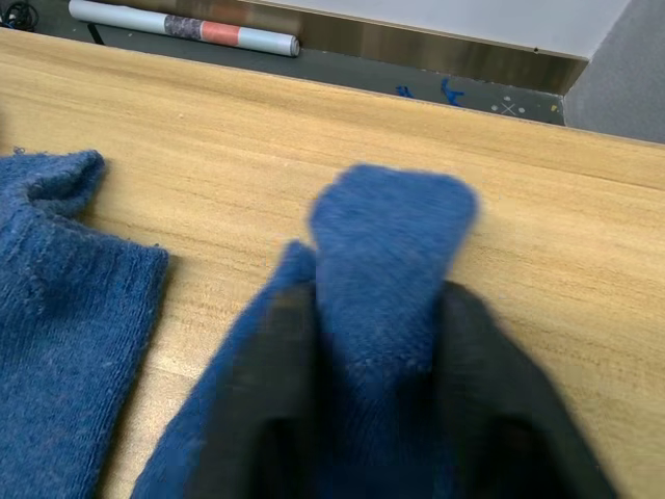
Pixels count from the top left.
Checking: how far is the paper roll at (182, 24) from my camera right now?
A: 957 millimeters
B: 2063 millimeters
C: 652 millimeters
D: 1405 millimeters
A
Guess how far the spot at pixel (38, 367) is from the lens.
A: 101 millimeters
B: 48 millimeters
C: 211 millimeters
A
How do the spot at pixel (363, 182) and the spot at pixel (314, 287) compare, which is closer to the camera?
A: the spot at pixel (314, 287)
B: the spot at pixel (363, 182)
A
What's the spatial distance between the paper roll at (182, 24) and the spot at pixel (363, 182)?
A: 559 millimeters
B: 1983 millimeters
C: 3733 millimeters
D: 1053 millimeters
D
